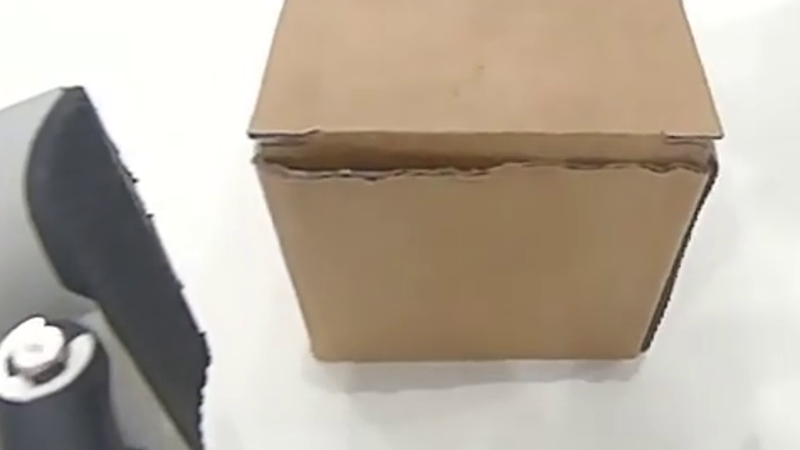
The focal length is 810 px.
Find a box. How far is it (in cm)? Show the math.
Pixel: (484, 130)
Opposite edges: (251, 125), (718, 125)
Apparent span = 718 - 251 = 467 px
True span ~ 8.0 cm
Depth = focal length * true span / apparent span = 810 * 8.0 / 467 = 13.9 cm
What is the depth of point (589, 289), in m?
0.17
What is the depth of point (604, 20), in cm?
15.9
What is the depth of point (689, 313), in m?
0.21
